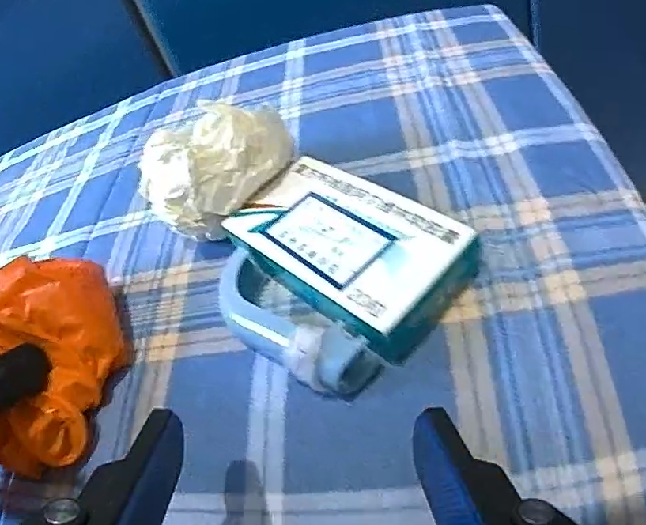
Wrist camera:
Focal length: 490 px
Estimate the true distance between pixel (82, 59) and pixel (17, 174). I need it in centimeters.
~21.5 centimetres

Looking at this photo, what's the depth of pixel (79, 371)? I need it in centimeters.
16.3 centimetres.

Pixel (574, 364) and pixel (82, 59): how much farther off is the second one? I need it in centimeters.
36.2 centimetres farther.

What's the depth to pixel (132, 458)? I need it in centimeters.
Depth: 9.0 centimetres.

Can you see whether pixel (353, 16) or pixel (380, 524) is farther from the camera?
It's pixel (353, 16).

camera to pixel (17, 174) distance pls
I need it in centimeters.
About 36.2 centimetres from the camera.

Any idea how far pixel (380, 524) is from pixel (132, 458)? I need it in centimeters.
It's about 7.2 centimetres.

